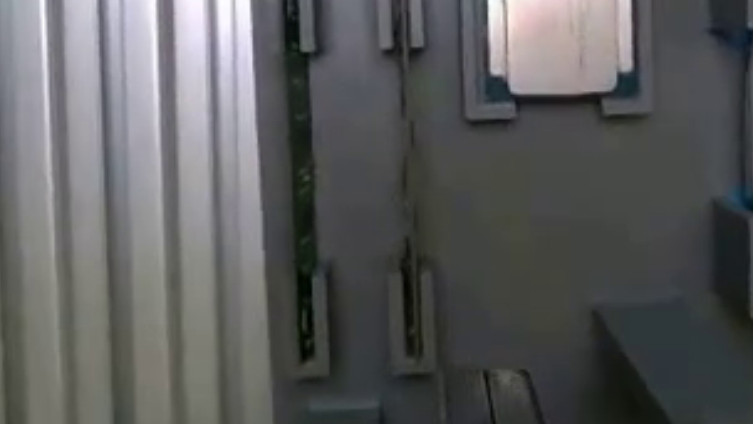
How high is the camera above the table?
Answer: 35 centimeters
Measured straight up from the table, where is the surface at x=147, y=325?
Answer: 0 centimeters
